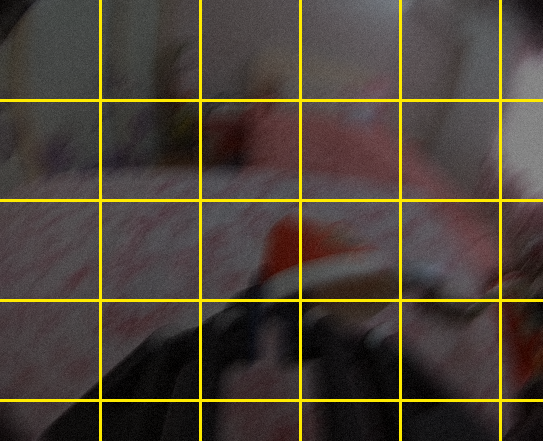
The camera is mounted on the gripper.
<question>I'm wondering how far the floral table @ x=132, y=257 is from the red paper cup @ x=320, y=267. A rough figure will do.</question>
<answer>Roughly 22 centimetres</answer>
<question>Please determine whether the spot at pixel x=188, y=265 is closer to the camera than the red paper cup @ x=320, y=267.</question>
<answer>Nope</answer>
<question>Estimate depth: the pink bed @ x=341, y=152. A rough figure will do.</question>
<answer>Roughly 122 centimetres</answer>
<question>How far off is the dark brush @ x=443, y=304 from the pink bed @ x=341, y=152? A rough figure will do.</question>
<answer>Roughly 118 centimetres</answer>
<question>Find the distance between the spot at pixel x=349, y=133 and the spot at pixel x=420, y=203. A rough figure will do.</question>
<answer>Roughly 139 centimetres</answer>
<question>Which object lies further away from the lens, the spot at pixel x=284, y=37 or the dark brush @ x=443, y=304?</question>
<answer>The spot at pixel x=284, y=37</answer>
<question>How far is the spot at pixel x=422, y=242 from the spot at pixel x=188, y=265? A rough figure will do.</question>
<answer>Roughly 35 centimetres</answer>
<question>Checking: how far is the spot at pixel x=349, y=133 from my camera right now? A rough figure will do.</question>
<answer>Roughly 156 centimetres</answer>
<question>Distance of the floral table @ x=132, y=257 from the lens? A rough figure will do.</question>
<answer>Roughly 21 centimetres</answer>
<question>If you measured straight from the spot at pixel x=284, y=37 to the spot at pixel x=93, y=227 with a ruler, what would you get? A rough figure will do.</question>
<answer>Roughly 217 centimetres</answer>
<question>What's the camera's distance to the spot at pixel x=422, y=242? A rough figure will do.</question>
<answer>Roughly 29 centimetres</answer>
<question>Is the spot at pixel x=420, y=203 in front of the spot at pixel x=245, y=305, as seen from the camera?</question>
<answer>Nope</answer>
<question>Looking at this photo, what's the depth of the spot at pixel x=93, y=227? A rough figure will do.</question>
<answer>Roughly 23 centimetres</answer>
